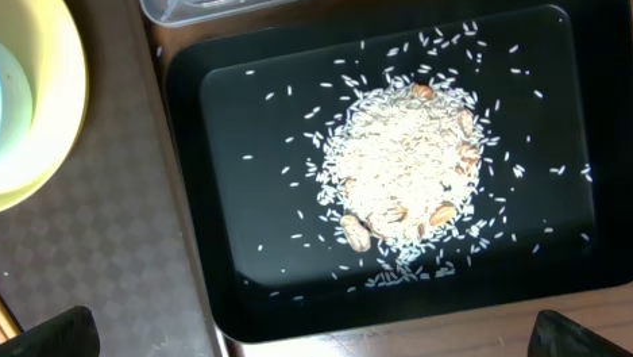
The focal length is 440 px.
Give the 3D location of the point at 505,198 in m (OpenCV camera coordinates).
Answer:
(0.127, 0.013, 0.297)

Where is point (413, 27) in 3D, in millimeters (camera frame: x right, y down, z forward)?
(63, -98, 289)

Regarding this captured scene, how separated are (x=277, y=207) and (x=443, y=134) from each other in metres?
0.121

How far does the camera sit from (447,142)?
0.290m

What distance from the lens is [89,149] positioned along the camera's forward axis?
300 mm

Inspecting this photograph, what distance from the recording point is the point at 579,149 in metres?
0.294

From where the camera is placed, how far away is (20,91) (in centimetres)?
27.8

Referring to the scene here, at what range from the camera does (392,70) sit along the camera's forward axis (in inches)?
11.50

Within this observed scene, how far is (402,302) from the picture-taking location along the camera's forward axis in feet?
0.966

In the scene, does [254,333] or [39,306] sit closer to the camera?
[254,333]

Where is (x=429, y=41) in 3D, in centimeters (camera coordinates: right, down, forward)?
(7.4, -9.0, 29.0)

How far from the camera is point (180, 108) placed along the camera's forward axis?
0.279 metres

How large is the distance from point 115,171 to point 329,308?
0.176 metres

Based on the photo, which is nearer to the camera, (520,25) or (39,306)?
(520,25)

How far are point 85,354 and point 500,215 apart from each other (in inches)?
10.67

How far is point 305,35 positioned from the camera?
28.2 centimetres

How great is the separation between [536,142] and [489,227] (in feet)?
0.211

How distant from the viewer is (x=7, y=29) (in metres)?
0.292

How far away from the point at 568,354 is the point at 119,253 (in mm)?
292

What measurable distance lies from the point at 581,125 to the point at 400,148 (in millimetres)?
121
